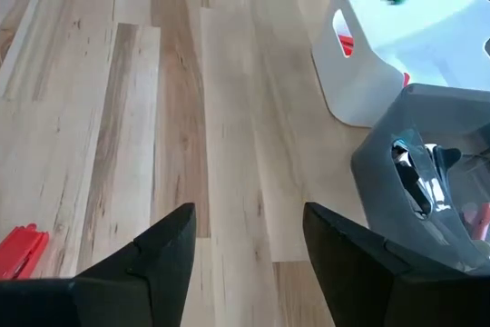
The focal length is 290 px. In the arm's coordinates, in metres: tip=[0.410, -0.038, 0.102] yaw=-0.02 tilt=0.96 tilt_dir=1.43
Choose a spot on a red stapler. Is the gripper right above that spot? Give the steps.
Red stapler: at (13, 252)
Where the gripper would land: (214, 279)
Error right in the picture ~ -0.120 m
Error up in the picture ~ 0.004 m
Picture right, in the arm's axes = (cos(yaw), sin(yaw)) = (cos(-0.02), sin(-0.02)) = (1.000, -0.020)
Picture up, in the arm's axes = (-sin(yaw), cos(yaw)) = (0.020, 1.000)
Move = error right * picture right + error up * picture up = -0.120 * (1.000, -0.020) + 0.004 * (0.020, 1.000) = (-0.120, 0.006) m
New position = tip + move = (0.410, -0.038) + (-0.120, 0.006) = (0.290, -0.032) m
Distance to move = sqrt((-0.120)**2 + 0.006**2) = 0.120 m
Lined up (within 0.02 m)? 0.120 >= 0.02, so no
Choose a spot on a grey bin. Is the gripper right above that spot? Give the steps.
Grey bin: at (438, 194)
Where the gripper would land: (214, 279)
Error right in the picture ~ 0.126 m
Error up in the picture ~ 0.038 m
Picture right, in the arm's axes = (cos(yaw), sin(yaw)) = (cos(-0.02), sin(-0.02)) = (1.000, -0.020)
Picture up, in the arm's axes = (-sin(yaw), cos(yaw)) = (0.020, 1.000)
Move = error right * picture right + error up * picture up = 0.126 * (1.000, -0.020) + 0.038 * (0.020, 1.000) = (0.127, 0.035) m
New position = tip + move = (0.410, -0.038) + (0.127, 0.035) = (0.537, -0.003) m
Distance to move = sqrt(0.127**2 + 0.035**2) = 0.132 m
Lined up (within 0.02 m)? 0.132 >= 0.02, so no
